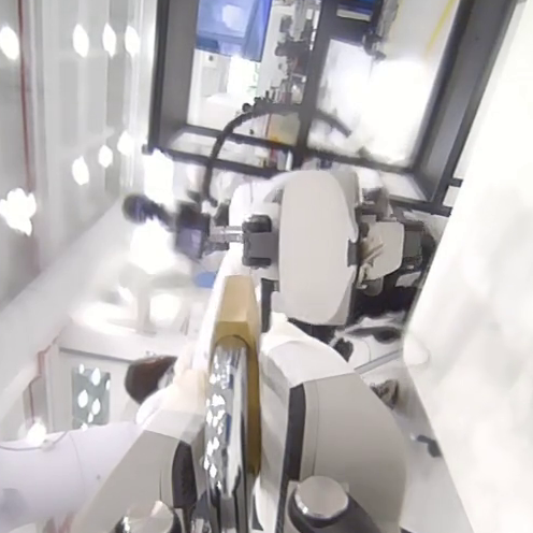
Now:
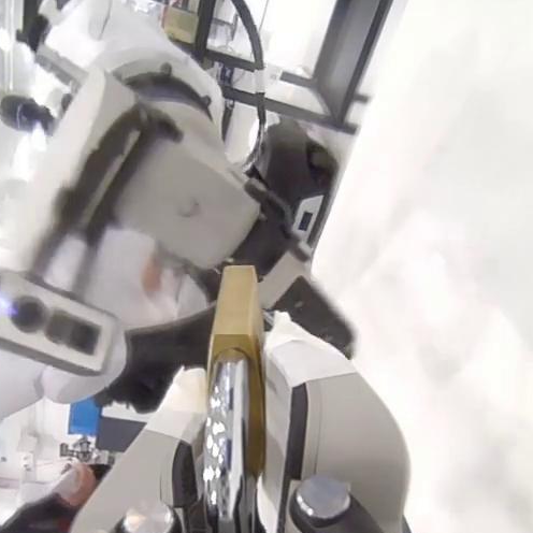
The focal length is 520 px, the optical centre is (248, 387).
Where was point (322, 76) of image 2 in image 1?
[419, 164]
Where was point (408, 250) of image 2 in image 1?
[493, 329]
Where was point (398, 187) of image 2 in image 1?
[482, 270]
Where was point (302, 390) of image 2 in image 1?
moved
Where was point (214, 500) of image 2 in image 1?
moved
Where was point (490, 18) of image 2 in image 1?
out of view
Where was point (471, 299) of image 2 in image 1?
out of view
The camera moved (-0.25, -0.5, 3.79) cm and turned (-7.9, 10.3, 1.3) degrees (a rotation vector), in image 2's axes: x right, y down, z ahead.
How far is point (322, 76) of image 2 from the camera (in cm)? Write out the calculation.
Match in image 1: (419, 164)
Lens distortion: too large to triangulate
Depth ≈ 150.5 cm
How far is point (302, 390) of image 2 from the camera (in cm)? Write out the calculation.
Match in image 1: it moved, so can't triangulate
Depth ≈ 9.9 cm
